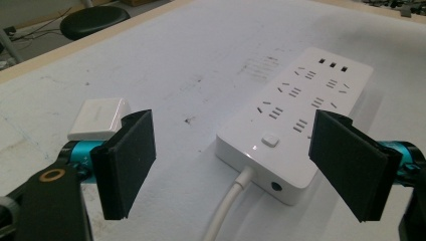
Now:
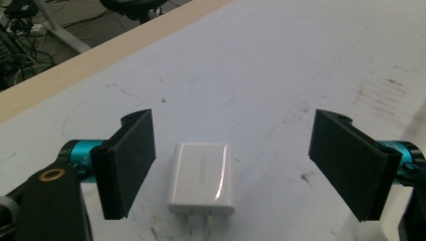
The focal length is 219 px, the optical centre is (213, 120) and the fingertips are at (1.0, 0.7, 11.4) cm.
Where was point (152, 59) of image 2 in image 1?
[83, 58]
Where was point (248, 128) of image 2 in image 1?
[151, 95]
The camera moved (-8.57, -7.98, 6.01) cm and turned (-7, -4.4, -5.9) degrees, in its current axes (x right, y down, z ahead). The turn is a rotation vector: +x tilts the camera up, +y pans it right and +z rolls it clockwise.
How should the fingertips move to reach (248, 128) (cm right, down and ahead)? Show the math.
In image 1: (151, 95)
Lens distortion: small
Corrected for the turn = (151, 95) rotated by (7, 4.4, 5.9) degrees = (172, 63)
Shift in x = 172 - 248 = -76 px
Pixels from centre = 172 - 213 = -41 px
Depth = (focal length * move right - pixels from centre * move ahead) / shift = (219 * (-8.57) - (-41) * 6.01) / (-76) = (-1876.83 - (-246.41)) / (-76) = -1630.42 / (-76) = 21.5 cm
Right of the camera = (x - centre x) * depth / focal length = (248 - 213) * 21.5 / 219 = 3.4 cm
Down from the camera = (y - centre y) * depth / focal length = (128 - 120) * 21.5 / 219 = 0.8 cm
Offset = (right, down, depth) - fingertips = (3.4, 0.8, 21.5) - (1.0, 0.7, 11.4) = (2.4, 0.1, 10.1) cm
Between the fingers? no
